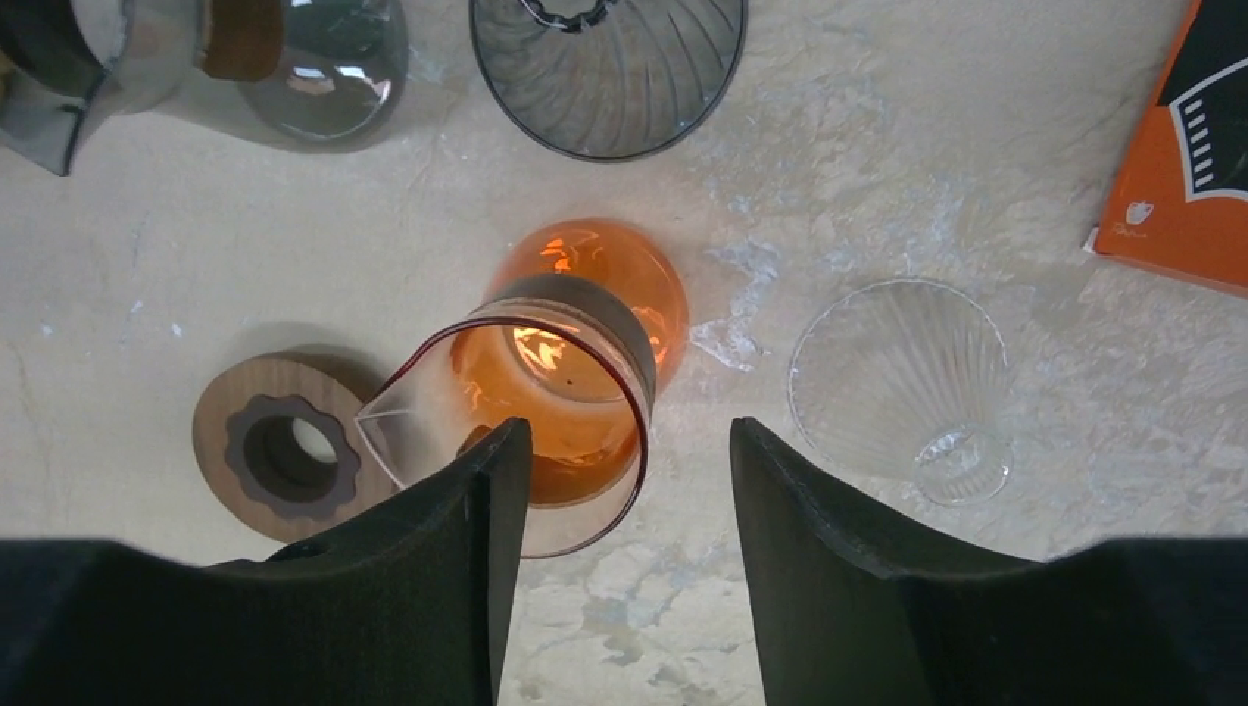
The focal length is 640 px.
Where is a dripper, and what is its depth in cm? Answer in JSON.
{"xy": [902, 386], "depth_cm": 28.9}
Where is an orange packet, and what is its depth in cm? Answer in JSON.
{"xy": [1185, 147], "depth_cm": 22.1}
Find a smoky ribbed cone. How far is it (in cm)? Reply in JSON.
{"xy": [607, 66], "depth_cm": 25.6}
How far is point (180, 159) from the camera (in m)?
0.285
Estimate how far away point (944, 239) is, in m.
0.266
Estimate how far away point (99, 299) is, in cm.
31.2
